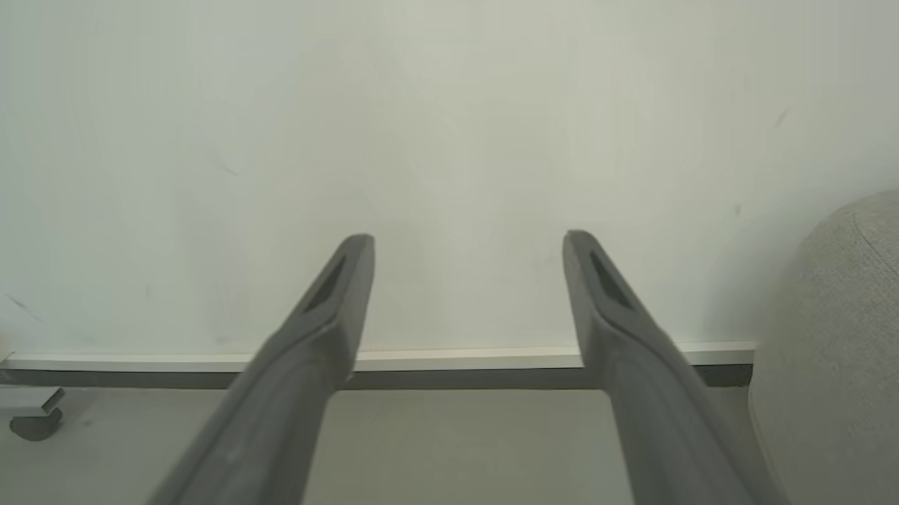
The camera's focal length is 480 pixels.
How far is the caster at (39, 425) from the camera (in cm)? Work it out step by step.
Physical size ≈ 6.6 cm
Edges: (13, 432), (60, 421)
Size in pixels = √((60 − 13)² + (432 − 421)²) = 48 px
Distance = focal length × physical size ÷ size in pixels = 480 × 6.6 ÷ 48 = 66.0 cm
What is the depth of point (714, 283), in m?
0.502
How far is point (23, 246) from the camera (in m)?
0.617
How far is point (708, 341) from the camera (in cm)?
54.3
